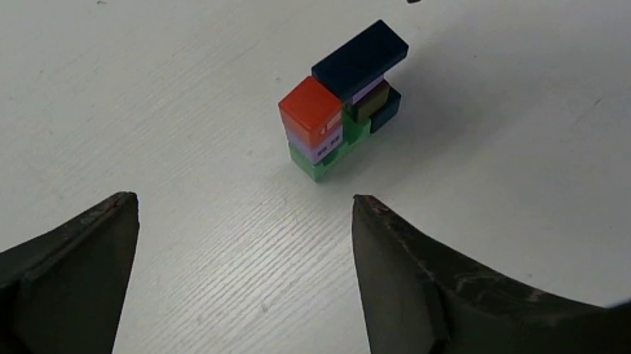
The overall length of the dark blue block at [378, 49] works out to 59 mm.
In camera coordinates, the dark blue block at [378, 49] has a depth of 332 mm.
